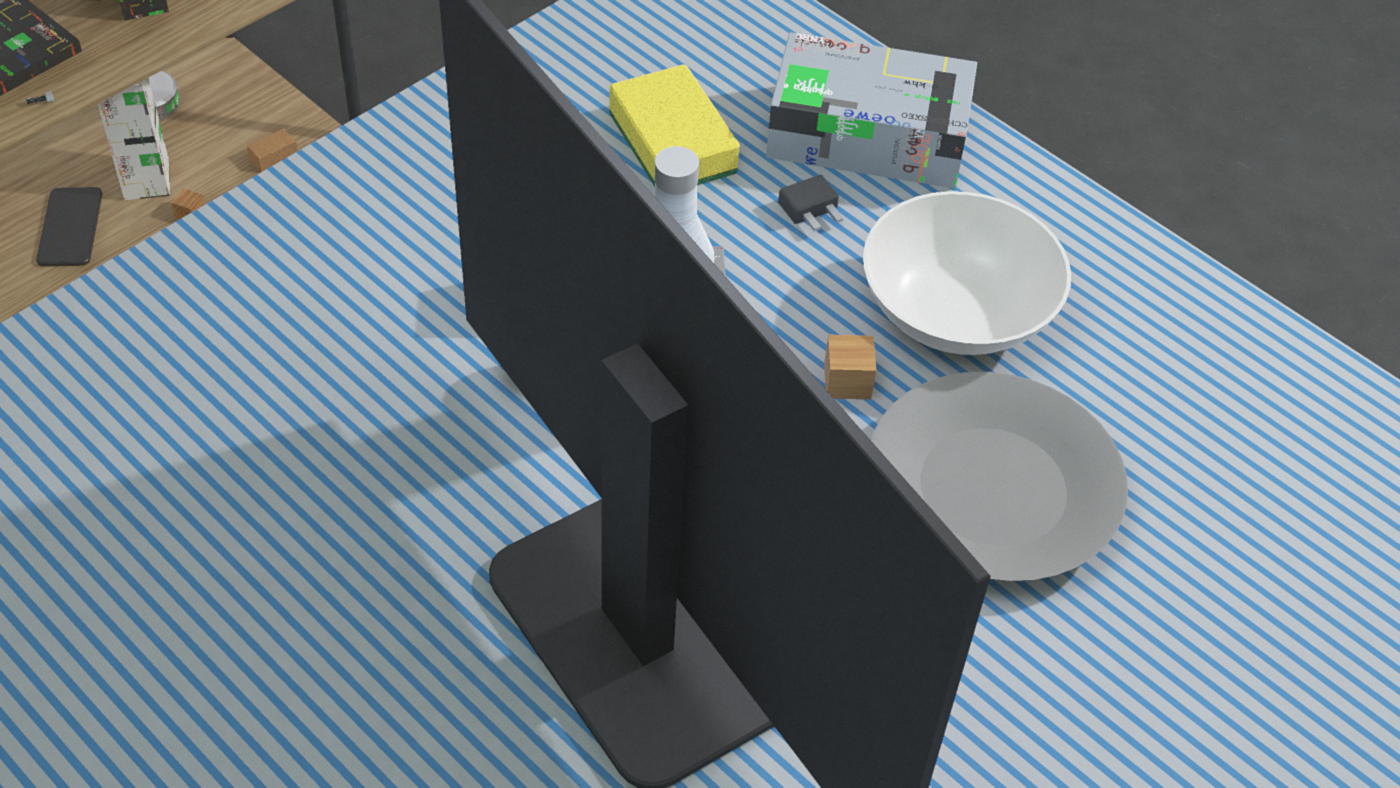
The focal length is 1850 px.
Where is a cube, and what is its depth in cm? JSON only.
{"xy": [850, 366], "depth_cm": 141.7}
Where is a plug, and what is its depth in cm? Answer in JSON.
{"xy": [810, 201], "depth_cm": 155.1}
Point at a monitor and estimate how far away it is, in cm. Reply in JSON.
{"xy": [689, 471], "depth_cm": 111.8}
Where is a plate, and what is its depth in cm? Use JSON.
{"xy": [1009, 470], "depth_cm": 139.9}
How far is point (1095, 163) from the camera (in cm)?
276.0
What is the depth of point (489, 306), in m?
1.320
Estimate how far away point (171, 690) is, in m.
1.256
